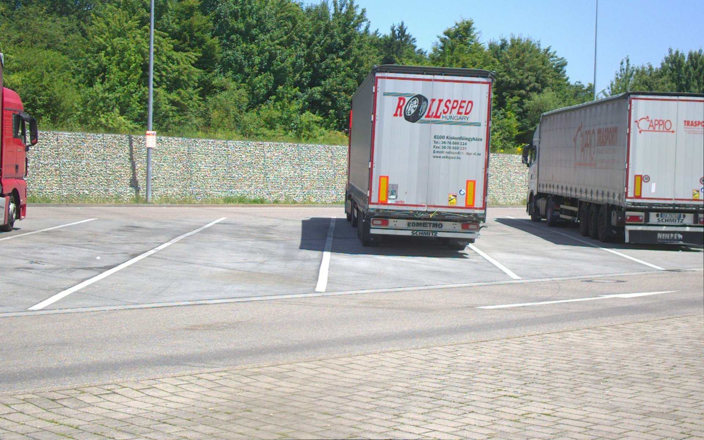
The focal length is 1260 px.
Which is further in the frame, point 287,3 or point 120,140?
point 287,3

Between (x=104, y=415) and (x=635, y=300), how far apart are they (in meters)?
11.5

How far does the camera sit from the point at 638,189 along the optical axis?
3197 centimetres

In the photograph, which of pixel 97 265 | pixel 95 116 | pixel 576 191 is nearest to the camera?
pixel 97 265

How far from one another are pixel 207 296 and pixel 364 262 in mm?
7135

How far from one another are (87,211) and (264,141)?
14457 millimetres

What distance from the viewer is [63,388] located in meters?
9.23

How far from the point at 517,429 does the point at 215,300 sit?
10.3m

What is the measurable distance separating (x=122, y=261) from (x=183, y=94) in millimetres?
30839

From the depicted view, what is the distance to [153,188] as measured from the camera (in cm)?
4843

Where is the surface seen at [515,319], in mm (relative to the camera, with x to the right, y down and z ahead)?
(1957, 1218, 14847)

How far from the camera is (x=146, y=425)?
732cm

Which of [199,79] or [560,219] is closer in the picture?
[560,219]

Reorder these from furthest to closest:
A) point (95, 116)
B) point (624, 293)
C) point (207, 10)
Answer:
point (207, 10) > point (95, 116) > point (624, 293)

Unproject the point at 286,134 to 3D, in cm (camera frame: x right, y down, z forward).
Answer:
(-282, -366, 5667)

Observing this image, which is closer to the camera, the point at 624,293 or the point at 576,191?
the point at 624,293

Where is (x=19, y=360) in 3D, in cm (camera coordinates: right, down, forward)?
(-286, 124, 1086)

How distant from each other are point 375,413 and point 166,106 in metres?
45.0

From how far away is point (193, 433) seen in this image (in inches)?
282

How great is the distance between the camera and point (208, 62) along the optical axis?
55963 millimetres

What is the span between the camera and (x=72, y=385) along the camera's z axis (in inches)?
366

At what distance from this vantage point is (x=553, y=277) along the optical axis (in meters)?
23.1

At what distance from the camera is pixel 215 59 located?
5581 cm
